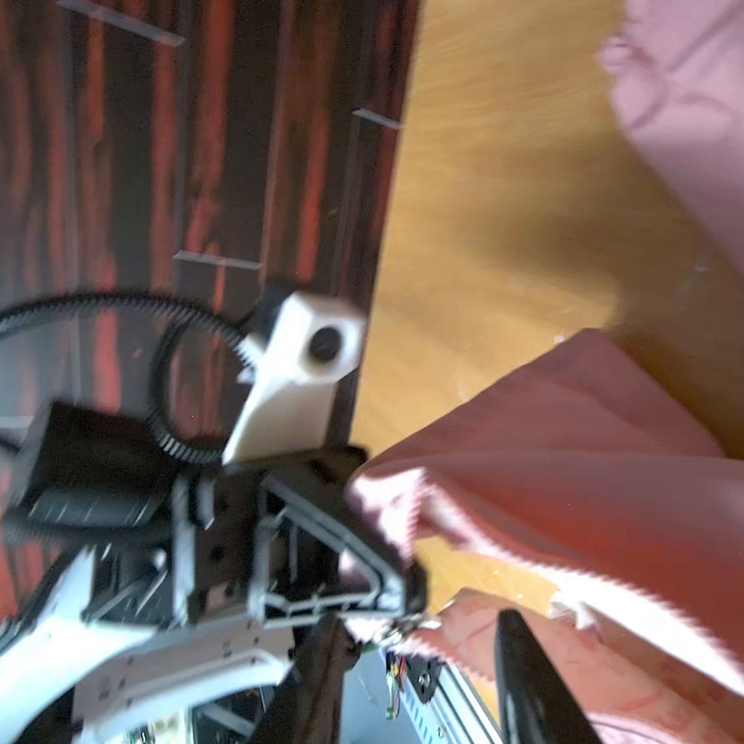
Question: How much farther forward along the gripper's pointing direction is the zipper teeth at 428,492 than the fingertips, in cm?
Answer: Only counting the approach direction, the zipper teeth at 428,492 is forward of the fingertip plane by 6.1 cm.

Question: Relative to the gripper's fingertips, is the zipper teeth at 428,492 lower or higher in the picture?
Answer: In the picture, the zipper teeth at 428,492 appears higher than the gripper's fingertips.

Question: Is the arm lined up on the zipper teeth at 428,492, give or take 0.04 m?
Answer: Yes

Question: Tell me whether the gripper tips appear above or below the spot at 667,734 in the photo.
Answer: The gripper tips appear above the spot at 667,734 in the photo.

